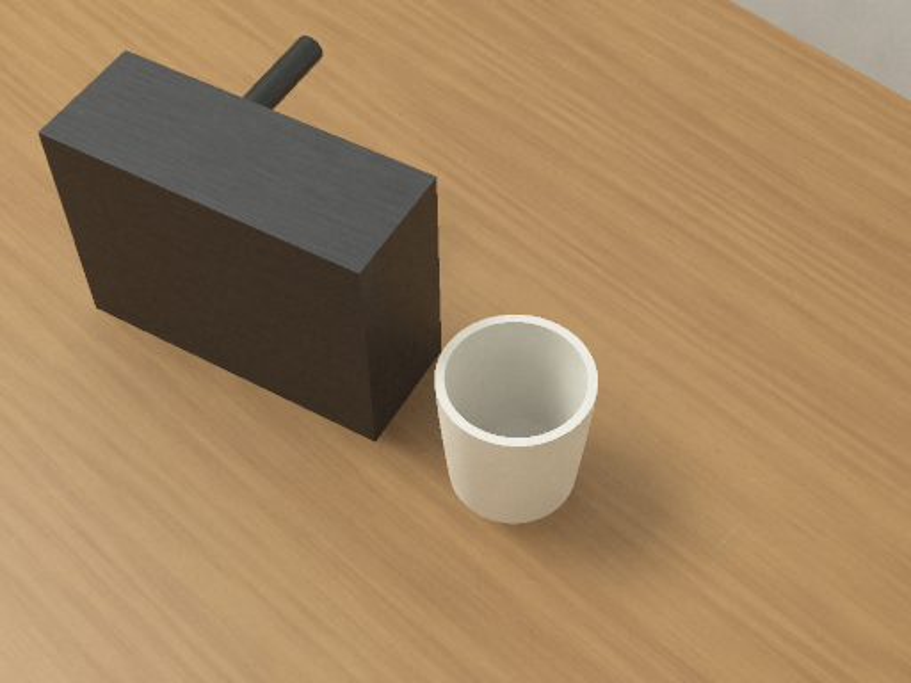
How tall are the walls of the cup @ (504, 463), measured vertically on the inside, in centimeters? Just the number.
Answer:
5.7
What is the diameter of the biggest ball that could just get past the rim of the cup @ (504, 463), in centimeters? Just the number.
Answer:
5.2
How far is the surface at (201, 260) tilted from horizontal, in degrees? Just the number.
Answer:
90
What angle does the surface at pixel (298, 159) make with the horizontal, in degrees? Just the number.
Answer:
0
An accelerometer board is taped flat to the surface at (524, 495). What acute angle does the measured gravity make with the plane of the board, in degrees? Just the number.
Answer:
5
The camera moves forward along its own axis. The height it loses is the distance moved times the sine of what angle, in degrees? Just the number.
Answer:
52
